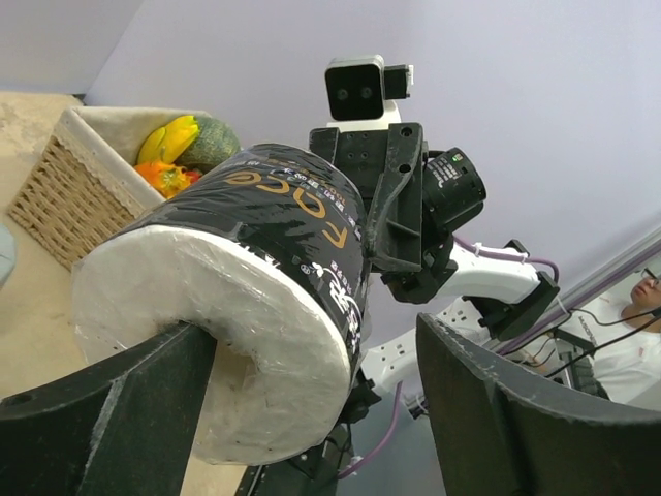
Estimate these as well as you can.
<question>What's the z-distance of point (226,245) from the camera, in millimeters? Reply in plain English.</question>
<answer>Roughly 112 mm from the viewpoint.</answer>
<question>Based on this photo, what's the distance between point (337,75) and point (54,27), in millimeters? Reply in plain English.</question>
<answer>Estimated: 681 mm.</answer>
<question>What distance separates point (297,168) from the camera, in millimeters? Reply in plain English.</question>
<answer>Maybe 169 mm.</answer>
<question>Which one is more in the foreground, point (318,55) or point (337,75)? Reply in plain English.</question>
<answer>Going with point (337,75).</answer>
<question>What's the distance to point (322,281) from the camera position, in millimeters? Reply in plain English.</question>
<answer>It's about 125 mm away.</answer>
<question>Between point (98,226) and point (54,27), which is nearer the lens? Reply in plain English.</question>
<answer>I'd say point (98,226).</answer>
